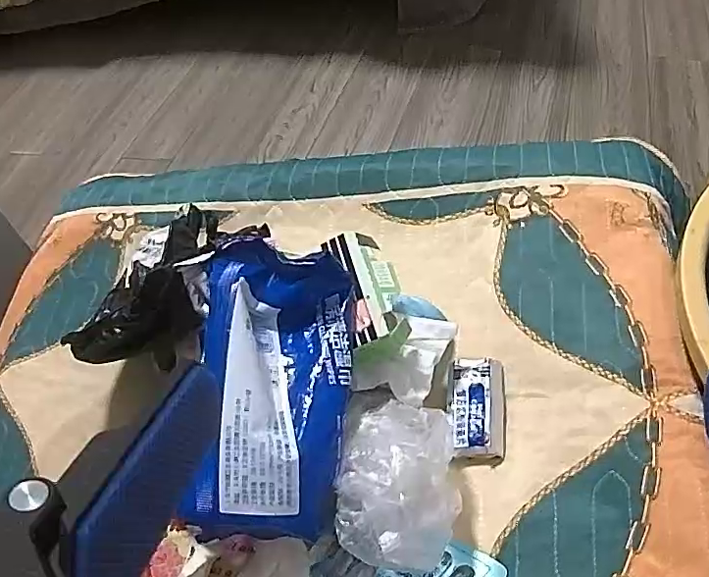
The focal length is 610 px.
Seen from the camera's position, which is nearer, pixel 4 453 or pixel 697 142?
pixel 4 453

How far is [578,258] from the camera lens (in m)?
0.354

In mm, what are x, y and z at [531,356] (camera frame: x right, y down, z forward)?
(98, 40, 327)

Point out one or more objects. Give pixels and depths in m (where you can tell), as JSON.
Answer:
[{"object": "quilted teal-and-orange cushion", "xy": [595, 268], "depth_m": 0.346}, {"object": "large blue printed wrapper", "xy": [272, 395], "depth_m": 0.277}, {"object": "clear crinkled plastic wad", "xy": [394, 478]}]

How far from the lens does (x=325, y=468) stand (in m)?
0.266

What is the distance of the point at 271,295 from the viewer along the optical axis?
1.003 feet

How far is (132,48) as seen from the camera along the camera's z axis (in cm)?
122.0

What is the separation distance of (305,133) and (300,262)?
61.8cm

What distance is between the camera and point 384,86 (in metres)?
0.913

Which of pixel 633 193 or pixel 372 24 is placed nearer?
pixel 633 193

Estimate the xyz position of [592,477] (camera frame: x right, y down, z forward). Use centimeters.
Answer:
(11.5, 9.8, 27.6)

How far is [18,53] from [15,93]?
0.249m

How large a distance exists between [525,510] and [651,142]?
2.005 ft

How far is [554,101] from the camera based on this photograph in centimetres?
80.3

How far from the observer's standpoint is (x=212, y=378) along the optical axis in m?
0.116

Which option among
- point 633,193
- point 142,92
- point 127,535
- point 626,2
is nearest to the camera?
point 127,535

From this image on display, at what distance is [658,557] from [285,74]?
0.944m

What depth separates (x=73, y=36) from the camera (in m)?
1.363
